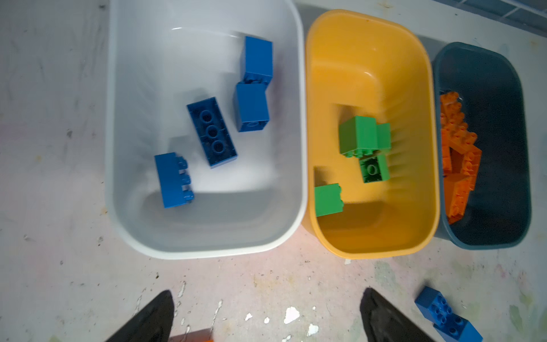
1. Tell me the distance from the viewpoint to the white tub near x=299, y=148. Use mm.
184 mm or so.
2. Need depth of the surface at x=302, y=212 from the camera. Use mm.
175 mm, roughly.
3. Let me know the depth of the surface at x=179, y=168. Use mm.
184 mm.
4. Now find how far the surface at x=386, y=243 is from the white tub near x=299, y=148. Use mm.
It comes to 148 mm.
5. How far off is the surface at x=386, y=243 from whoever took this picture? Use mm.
221 mm.
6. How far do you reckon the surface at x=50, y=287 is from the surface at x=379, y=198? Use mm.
Best guess: 382 mm.
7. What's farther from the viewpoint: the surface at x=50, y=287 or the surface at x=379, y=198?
the surface at x=379, y=198
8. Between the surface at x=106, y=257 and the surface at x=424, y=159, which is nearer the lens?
The closer one is the surface at x=106, y=257.
